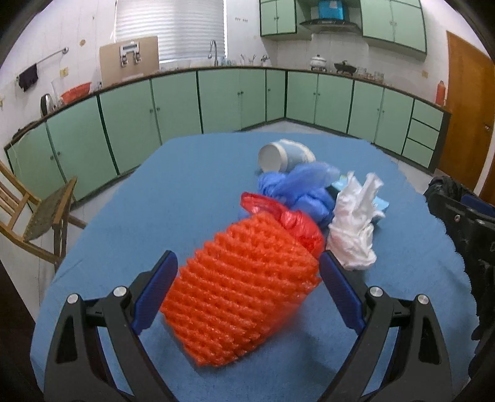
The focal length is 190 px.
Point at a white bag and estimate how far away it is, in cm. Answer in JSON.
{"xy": [349, 240], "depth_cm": 14.6}
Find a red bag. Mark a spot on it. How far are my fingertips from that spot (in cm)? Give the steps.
Where the fingertips would meet: at (249, 251), depth ~ 13.1 cm
Red bag: at (296, 222), depth ~ 16.0 cm
Ahead = object depth - fingertip depth = 16.0 - 13.1 = 2.9 cm
Right of the fingertips ~ 4.1 cm
Down from the fingertips ~ -1.7 cm
Distance = sqrt(ahead**2 + right**2 + down**2) = sqrt(2.9**2 + 4.1**2 + (-1.7)**2) = 5.3 cm
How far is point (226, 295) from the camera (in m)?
0.10
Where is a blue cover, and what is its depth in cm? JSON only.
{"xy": [182, 196], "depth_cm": 26.6}
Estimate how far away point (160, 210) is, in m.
0.24
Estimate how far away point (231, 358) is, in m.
0.09
